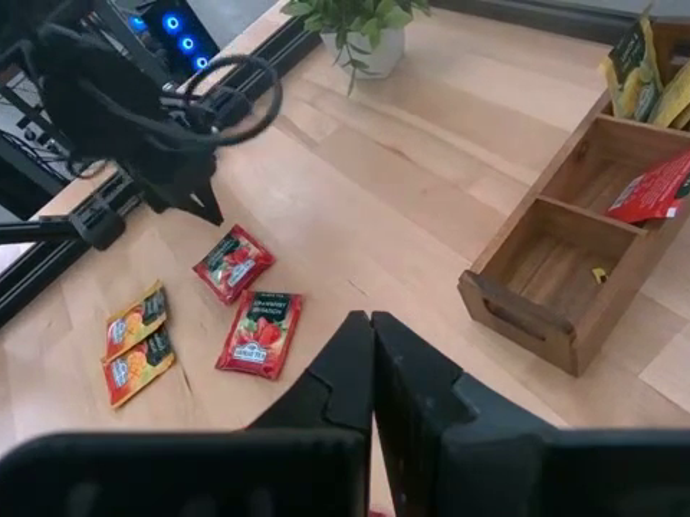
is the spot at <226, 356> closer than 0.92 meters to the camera yes
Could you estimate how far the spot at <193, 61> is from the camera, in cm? It's 258.2 centimeters away.
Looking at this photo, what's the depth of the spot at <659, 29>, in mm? Maybe 324 millimeters.
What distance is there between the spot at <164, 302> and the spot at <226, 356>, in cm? Roughly 11.6 centimeters in a straight line.
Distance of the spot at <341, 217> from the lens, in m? 0.441 meters.
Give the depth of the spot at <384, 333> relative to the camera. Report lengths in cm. Around 9.3 centimeters.
